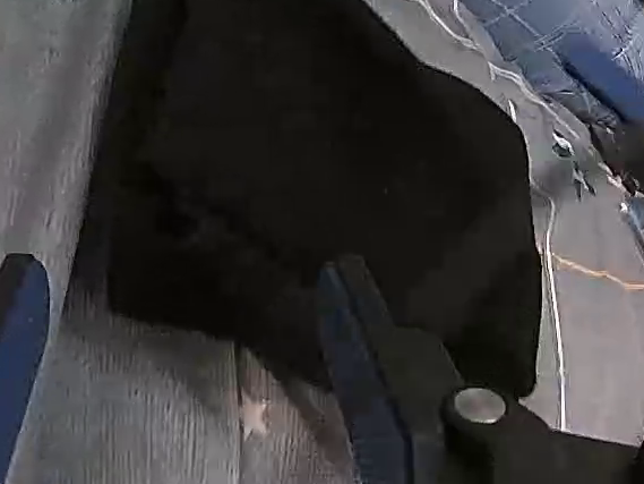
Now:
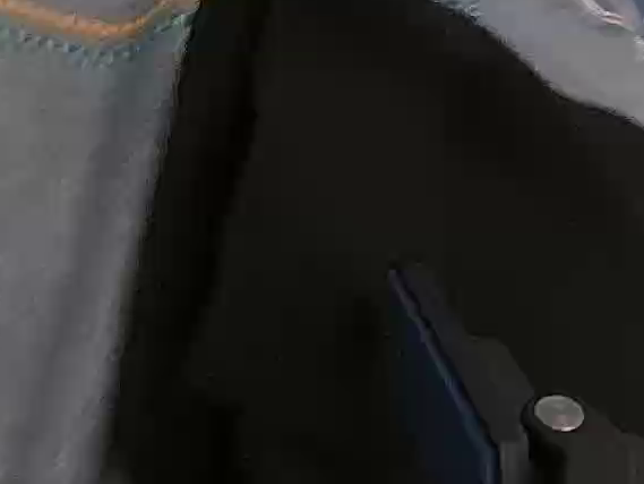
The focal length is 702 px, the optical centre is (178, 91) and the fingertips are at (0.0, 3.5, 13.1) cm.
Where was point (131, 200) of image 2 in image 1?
[87, 88]
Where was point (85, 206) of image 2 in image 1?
[57, 82]
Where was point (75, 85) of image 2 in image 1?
[47, 9]
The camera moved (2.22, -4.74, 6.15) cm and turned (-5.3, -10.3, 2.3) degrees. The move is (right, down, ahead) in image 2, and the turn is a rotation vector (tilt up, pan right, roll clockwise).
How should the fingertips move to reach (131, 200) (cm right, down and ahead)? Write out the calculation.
In image 1: (87, 88)
Lens distortion: small
Corrected for the turn = (87, 88) rotated by (5.3, 10.3, -2.3) degrees = (212, 24)
Parallax in y = 24 − 200 = -176 px
Pixels from centre = 24 − 91 = -67 px
Depth = (focal length × move down − pixels from centre × move ahead) ÷ parallax = (702 × (-4.74) − (-67) × 6.15) ÷ (-176) = (-3327.48 − (-412.05)) ÷ (-176) = -2915.43 ÷ (-176) = 16.6 cm
Right of the camera = (x − centre x) × depth ÷ focal length = (131 − 178) × 16.6 ÷ 702 = -1.1 cm
Down from the camera = (y − centre y) × depth ÷ focal length = (200 − 91) × 16.6 ÷ 702 = 2.6 cm
From the fingertips = (right, down, depth) − fingertips = (-1.1, 2.6, 16.6) − (0.0, 3.5, 13.1) = (-1.1, -0.9, 3.5) cm
Would closing now pinch that exact spot? no
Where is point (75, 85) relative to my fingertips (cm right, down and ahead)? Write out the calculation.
In image 1: (47, 9)
Lens distortion: small
Corrected for the turn = (47, 9) rotated by (5.3, 10.3, -2.3) degrees = (169, -53)
Parallax in y = -53 − 85 = -138 px
Pixels from centre = -53 − 91 = -144 px
Depth = (focal length × move down − pixels from centre × move ahead) ÷ parallax = (702 × (-4.74) − (-144) × 6.15) ÷ (-138) = (-3327.48 − (-885.6)) ÷ (-138) = -2441.88 ÷ (-138) = 17.7 cm
Right of the camera = (x − centre x) × depth ÷ focal length = (75 − 178) × 17.7 ÷ 702 = -2.6 cm
Down from the camera = (y − centre y) × depth ÷ focal length = (85 − 91) × 17.7 ÷ 702 = -0.2 cm
From the fingertips = (right, down, depth) − fingertips = (-2.6, -0.2, 17.7) − (0.0, 3.5, 13.1) = (-2.6, -3.7, 4.6) cm
Would closing now pinch that exact spot? no
